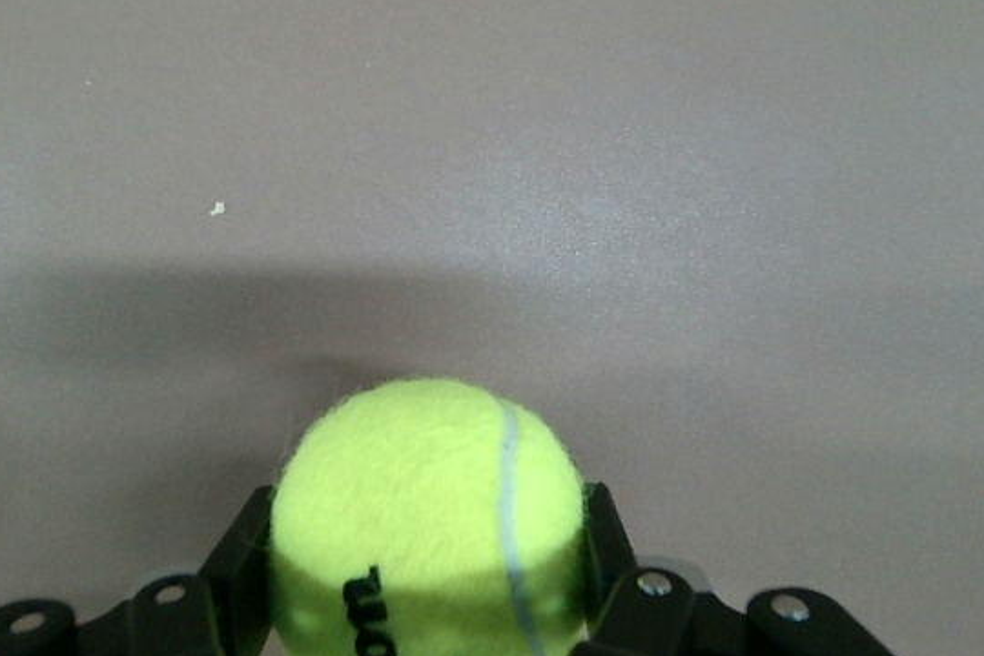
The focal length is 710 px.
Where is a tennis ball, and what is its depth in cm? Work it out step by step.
Location: (427, 507)
Endpoints: (270, 536), (580, 536)
Size in the image = 580 - 270 = 310 px
Actual size: about 5.9 cm
Depth = focal length * actual size / size in the image = 710 * 5.9 / 310 = 13.5 cm
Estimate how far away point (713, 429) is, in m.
0.228
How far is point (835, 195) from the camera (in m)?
0.230
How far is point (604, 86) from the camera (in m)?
0.228
